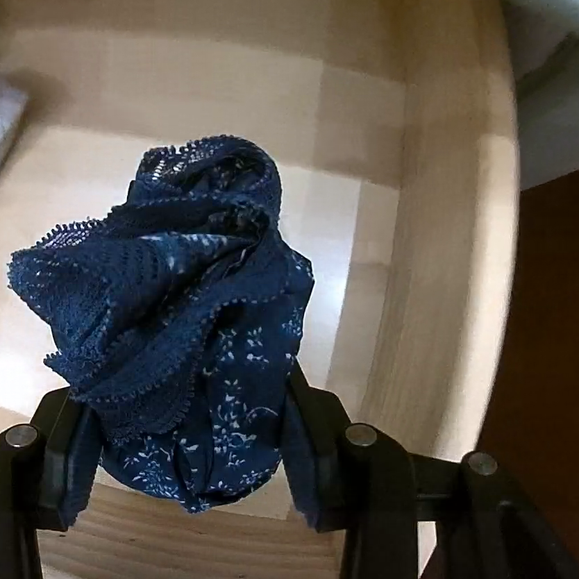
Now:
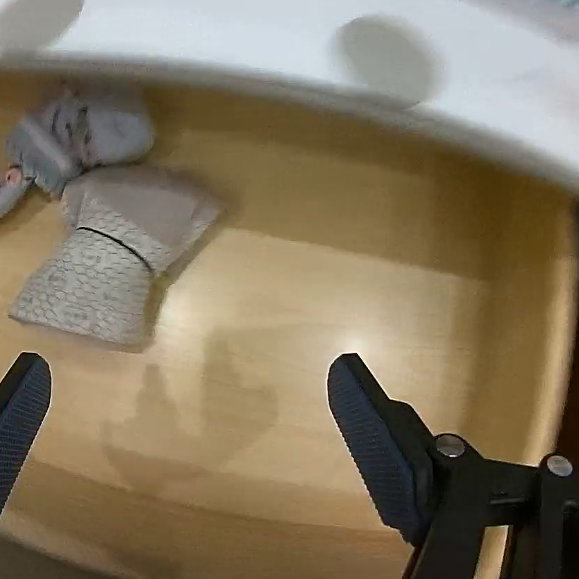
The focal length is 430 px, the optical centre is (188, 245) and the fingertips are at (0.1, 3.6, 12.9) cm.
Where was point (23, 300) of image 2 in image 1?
out of view
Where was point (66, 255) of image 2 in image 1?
out of view
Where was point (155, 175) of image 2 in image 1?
out of view
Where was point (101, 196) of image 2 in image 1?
out of view
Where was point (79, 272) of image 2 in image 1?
out of view
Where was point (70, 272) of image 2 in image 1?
out of view
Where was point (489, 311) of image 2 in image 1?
[400, 229]
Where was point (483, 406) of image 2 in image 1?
[398, 359]
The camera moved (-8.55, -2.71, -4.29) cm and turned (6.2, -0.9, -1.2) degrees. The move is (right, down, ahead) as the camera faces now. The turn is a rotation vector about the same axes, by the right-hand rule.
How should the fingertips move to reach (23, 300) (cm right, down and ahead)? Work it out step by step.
Match in image 1: out of view, so can't triangulate
Estimated depth ≈ 19.5 cm
Right of the camera ≈ -8.0 cm
Down from the camera ≈ 2.7 cm
Offset = (right, down, depth) − fingertips = (-8.0, 2.7, 19.5) − (0.1, 3.6, 12.9) = (-8.1, -0.9, 6.6) cm
Between the fingers? no
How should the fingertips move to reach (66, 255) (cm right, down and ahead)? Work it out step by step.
Match in image 1: out of view, so can't triangulate
Estimated depth ≈ 20.2 cm
Right of the camera ≈ -5.9 cm
Down from the camera ≈ 0.5 cm
Offset = (right, down, depth) − fingertips = (-5.9, 0.5, 20.2) − (0.1, 3.6, 12.9) = (-6.0, -3.1, 7.3) cm
Between the fingers? no
